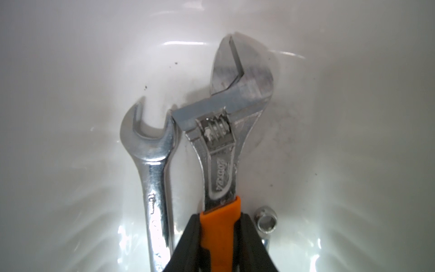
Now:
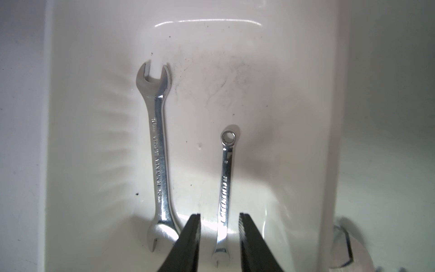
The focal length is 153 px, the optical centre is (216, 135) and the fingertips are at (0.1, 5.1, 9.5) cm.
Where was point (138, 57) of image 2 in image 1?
[123, 95]
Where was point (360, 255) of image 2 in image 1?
out of view
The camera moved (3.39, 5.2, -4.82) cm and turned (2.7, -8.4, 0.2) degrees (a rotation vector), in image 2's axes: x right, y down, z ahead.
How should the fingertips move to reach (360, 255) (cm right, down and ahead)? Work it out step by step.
Same point in image 1: out of view, so can't triangulate
Depth by eye ≈ 12.6 cm
Right of the camera ≈ 12.0 cm
Down from the camera ≈ 9.3 cm
Offset = (right, down, depth) - fingertips = (12.0, 9.3, 12.6) - (0.1, 5.1, 9.5) = (11.9, 4.2, 3.1) cm
Between the fingers? no
